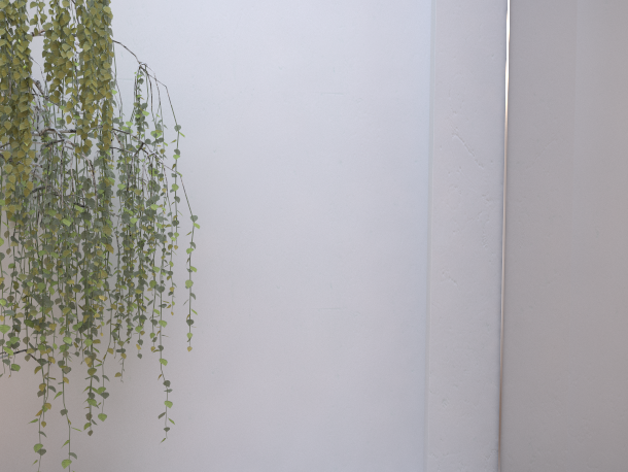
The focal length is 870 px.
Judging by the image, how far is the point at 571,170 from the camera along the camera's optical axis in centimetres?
245

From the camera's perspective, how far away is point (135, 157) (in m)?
3.36

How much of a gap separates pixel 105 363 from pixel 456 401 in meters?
1.37

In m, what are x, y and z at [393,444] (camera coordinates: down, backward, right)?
(0.87, -3.62, 0.32)

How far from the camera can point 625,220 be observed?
1.94m

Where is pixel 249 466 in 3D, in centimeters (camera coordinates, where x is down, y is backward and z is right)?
(93, -363, -25)

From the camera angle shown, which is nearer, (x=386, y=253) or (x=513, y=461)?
(x=513, y=461)

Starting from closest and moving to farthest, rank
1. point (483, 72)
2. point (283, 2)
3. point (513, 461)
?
point (513, 461) < point (483, 72) < point (283, 2)

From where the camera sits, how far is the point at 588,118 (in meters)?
2.30

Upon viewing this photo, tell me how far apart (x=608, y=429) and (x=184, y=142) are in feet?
7.53

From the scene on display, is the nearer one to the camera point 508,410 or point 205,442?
point 508,410

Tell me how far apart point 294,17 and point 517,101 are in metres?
1.01

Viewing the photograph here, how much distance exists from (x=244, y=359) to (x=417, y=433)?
0.77 meters

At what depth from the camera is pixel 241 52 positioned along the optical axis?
3.79 metres

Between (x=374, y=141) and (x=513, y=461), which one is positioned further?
(x=374, y=141)

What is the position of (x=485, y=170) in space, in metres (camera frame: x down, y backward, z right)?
(-0.27, -3.53, 0.67)

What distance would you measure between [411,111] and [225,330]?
1162mm

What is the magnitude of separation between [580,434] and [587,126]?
2.76 feet

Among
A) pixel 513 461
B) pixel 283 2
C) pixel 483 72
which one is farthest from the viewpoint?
pixel 283 2

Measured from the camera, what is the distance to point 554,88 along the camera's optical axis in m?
2.72

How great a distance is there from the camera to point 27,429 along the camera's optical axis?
3.67 meters

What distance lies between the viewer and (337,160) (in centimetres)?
374

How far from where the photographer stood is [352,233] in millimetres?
3712
